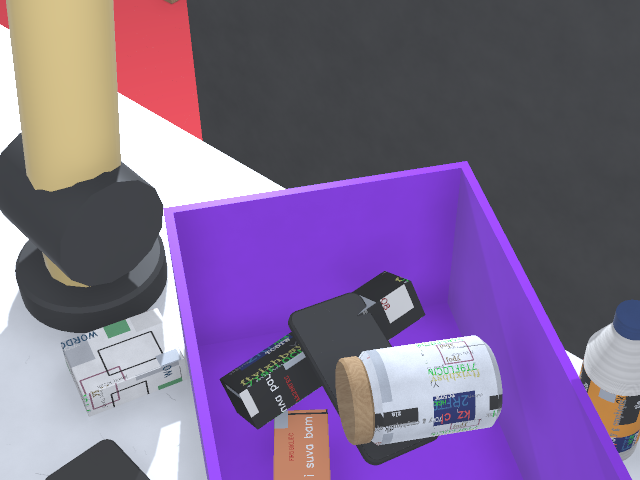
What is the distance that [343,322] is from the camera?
0.86m

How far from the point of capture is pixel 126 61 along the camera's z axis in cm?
255.8

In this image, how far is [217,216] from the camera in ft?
2.82

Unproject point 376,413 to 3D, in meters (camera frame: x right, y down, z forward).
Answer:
(0.041, 0.125, 0.751)

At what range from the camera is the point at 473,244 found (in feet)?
2.90

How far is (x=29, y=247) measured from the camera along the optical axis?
39.92 inches

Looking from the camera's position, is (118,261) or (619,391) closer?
(619,391)

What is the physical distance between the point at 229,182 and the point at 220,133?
0.72m

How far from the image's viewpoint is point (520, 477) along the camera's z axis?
854mm

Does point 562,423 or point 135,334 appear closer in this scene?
point 562,423

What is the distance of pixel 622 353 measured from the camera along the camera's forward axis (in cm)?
78.9

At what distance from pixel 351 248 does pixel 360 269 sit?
29 mm

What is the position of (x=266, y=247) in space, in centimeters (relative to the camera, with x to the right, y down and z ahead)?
(-4.6, 0.6, 89.5)

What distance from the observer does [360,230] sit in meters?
0.91

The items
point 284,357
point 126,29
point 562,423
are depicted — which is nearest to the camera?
point 562,423

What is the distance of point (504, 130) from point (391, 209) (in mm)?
517

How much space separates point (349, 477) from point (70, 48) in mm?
411

